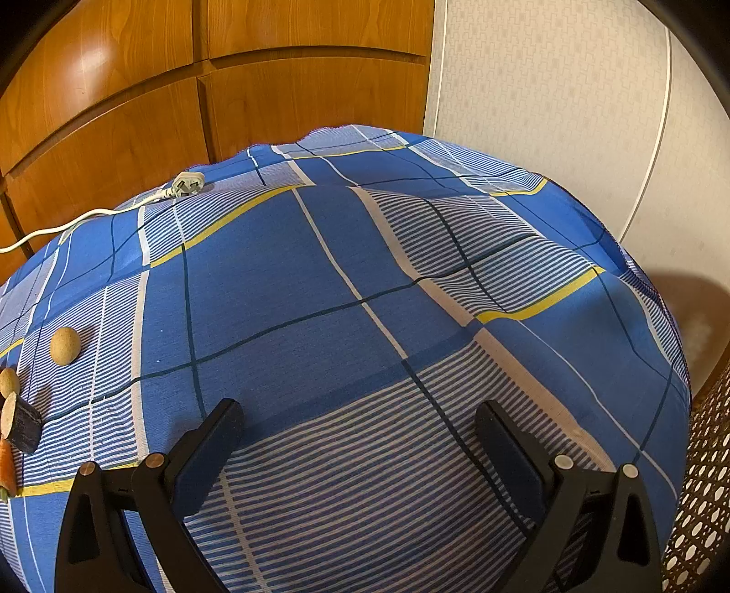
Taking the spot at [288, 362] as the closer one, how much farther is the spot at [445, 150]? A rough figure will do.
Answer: 20 centimetres.
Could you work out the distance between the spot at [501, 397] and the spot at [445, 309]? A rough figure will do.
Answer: 6 centimetres.
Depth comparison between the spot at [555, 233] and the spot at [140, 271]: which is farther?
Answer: The spot at [555, 233].
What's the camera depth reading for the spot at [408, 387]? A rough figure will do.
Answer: 12 centimetres.
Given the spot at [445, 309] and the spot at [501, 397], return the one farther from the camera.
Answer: The spot at [445, 309].
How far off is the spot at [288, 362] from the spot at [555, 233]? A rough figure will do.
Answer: 28 centimetres.
